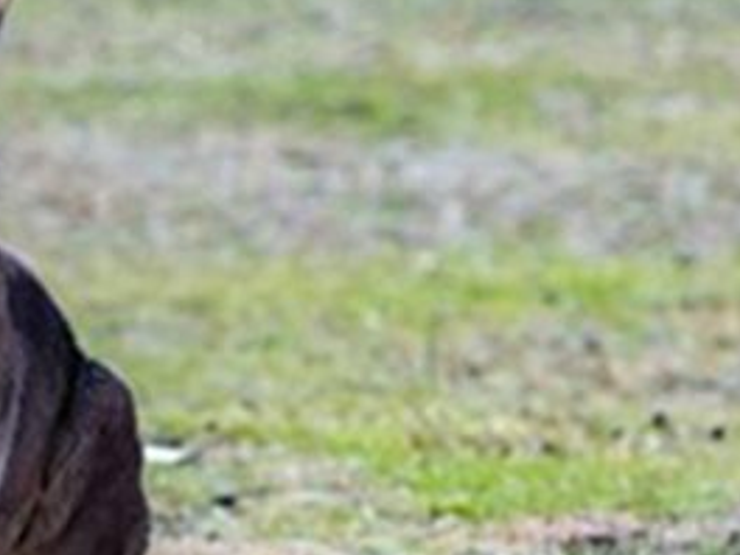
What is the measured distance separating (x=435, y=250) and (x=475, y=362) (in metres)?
6.30

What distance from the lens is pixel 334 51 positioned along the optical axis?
54929mm

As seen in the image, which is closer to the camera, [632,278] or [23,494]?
[23,494]

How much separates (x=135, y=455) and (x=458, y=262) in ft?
69.7

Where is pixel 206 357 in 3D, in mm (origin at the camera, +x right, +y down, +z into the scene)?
(-656, 320, 35430)

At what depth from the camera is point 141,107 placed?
50.3 metres

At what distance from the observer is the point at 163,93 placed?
51.0m

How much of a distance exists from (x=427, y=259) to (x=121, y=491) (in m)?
21.6

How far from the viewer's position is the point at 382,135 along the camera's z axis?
48707mm

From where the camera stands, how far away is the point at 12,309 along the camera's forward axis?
738 inches

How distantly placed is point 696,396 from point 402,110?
669 inches

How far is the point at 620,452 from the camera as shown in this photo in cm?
2998

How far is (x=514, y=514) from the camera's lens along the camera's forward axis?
89.8 ft

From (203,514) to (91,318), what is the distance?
924cm

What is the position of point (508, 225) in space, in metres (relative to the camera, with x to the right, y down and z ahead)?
(0.67, -0.25, 42.84)

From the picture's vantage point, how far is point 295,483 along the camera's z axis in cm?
2896

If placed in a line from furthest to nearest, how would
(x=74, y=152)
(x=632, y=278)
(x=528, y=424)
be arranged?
(x=74, y=152) → (x=632, y=278) → (x=528, y=424)

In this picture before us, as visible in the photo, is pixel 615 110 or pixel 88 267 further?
pixel 615 110

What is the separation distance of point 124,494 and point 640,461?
10.5 meters

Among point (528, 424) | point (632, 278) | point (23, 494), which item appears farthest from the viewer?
point (632, 278)

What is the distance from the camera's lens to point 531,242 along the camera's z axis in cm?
4171

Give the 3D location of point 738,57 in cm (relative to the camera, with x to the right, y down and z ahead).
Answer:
(225, -134, 5416)
